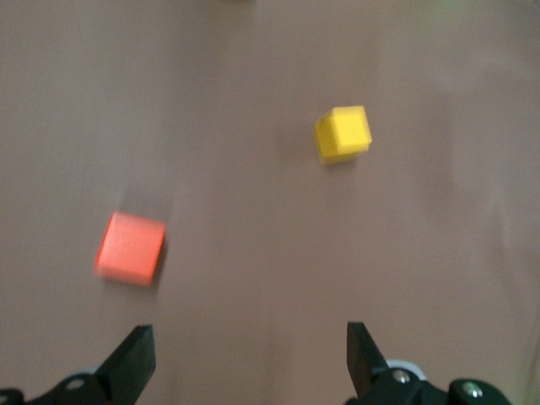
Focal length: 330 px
- Is the arm lined up on the red block, give or take 0.05 m?
1: No
2: Yes
- 1
- Give the sideways, vertical and forward/back distances from the fingertips to the yellow cube.
1: right by 0.094 m, then down by 0.132 m, then forward by 0.244 m
2: left by 0.094 m, then up by 0.132 m, then forward by 0.244 m
3: left by 0.094 m, then down by 0.132 m, then forward by 0.244 m
4: right by 0.094 m, then up by 0.132 m, then forward by 0.244 m
- 4
- Question for the scene: gripper goes 0.2 m ahead in its facing direction — is the red block still beyond it?
1: No
2: Yes
- 1
